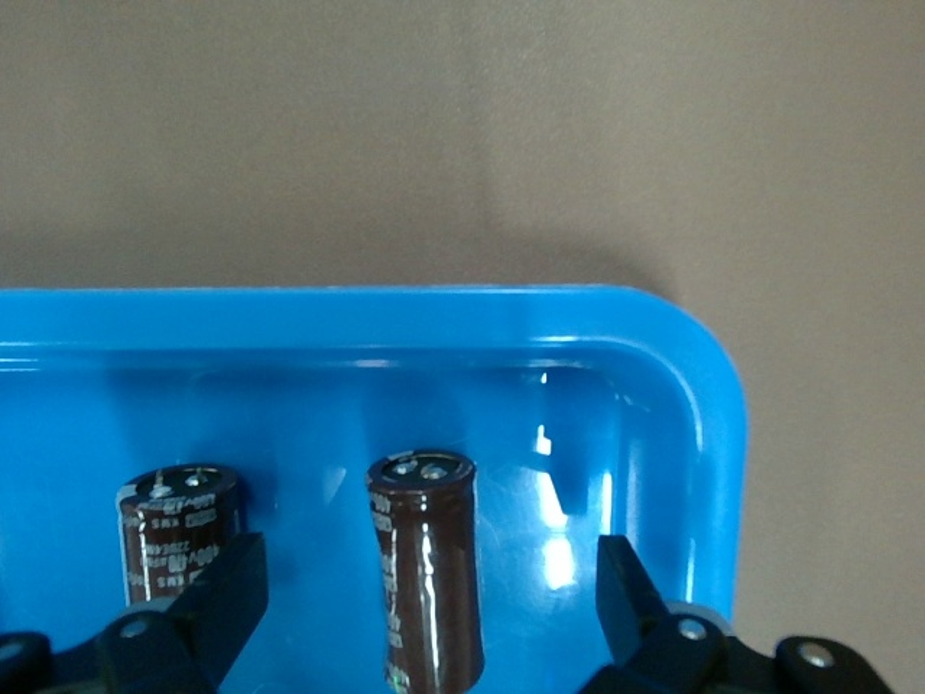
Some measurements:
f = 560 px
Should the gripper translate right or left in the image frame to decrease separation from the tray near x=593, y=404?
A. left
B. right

B.

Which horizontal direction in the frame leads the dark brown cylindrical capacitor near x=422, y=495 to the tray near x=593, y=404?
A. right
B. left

A.

